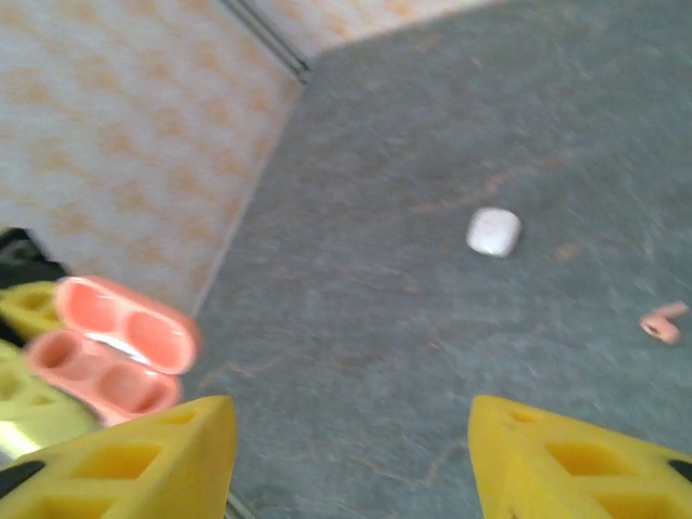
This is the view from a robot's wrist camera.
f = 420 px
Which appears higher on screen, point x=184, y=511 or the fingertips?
the fingertips
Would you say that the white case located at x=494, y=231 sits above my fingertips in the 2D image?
yes
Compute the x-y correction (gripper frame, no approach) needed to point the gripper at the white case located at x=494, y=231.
right by 13.8 cm and down by 8.4 cm
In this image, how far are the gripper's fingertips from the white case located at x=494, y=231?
approximately 34.5 cm
